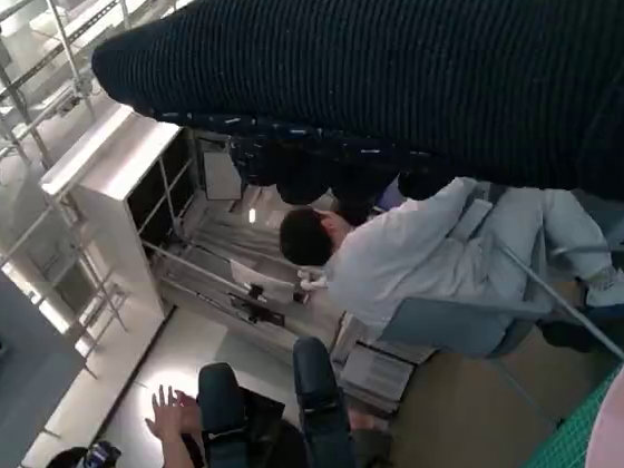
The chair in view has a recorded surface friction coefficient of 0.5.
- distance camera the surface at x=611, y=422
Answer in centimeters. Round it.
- ~29 cm.
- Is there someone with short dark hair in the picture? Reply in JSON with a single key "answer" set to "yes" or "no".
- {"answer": "yes"}
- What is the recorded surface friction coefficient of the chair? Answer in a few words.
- It is 0.5
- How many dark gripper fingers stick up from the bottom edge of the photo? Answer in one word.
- Two
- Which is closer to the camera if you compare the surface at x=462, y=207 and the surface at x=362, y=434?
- The surface at x=462, y=207.
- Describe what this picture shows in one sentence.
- A tilted view of a cluttered workspace with metal racks, where a person in light clothing sits on a chair facing some equipment, with a dark ribbed object across the top and gripper fingers at the bottom.
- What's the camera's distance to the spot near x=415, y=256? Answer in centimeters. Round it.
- ~131 cm.
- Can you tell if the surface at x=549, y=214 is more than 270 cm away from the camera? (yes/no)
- No.
